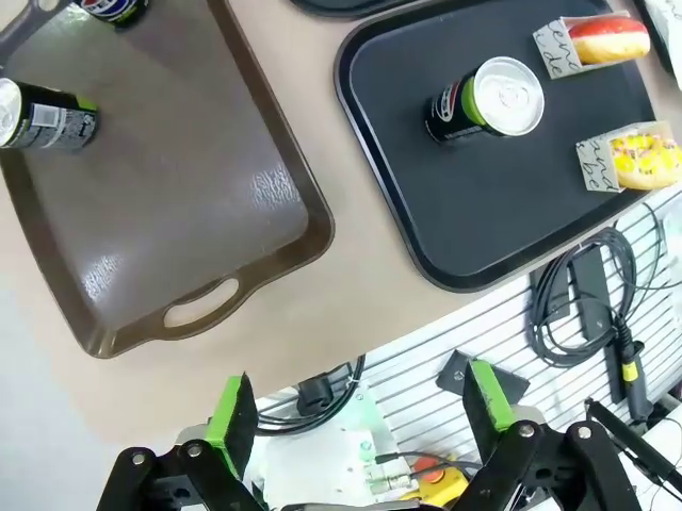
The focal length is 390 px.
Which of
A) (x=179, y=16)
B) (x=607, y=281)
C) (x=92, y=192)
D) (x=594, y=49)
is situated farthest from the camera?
(x=607, y=281)

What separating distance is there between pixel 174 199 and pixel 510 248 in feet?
1.042

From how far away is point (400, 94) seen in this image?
314 mm

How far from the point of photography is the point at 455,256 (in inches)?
13.66

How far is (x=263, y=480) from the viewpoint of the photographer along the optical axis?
48.6cm

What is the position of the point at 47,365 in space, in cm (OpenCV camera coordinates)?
(-35.1, 12.6, 35.7)

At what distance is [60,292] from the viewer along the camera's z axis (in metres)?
0.316

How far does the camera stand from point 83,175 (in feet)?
1.018

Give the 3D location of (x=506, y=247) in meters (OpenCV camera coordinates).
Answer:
(0.160, -0.012, 0.349)

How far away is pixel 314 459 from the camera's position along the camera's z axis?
0.470 meters

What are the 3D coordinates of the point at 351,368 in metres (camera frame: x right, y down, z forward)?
(0.014, 0.145, 0.504)

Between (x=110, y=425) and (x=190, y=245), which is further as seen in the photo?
(x=110, y=425)

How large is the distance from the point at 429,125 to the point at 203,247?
22.5 centimetres

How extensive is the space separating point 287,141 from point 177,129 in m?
0.101

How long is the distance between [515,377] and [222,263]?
0.468 m

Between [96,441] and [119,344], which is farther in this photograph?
[96,441]

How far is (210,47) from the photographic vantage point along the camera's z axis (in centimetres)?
29.4

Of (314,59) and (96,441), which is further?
(96,441)

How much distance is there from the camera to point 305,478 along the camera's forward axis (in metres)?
0.440

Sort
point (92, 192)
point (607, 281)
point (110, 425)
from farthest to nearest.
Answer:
point (607, 281), point (110, 425), point (92, 192)

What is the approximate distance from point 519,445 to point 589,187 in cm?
34.8

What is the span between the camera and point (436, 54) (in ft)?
1.009

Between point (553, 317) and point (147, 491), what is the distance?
0.574 m
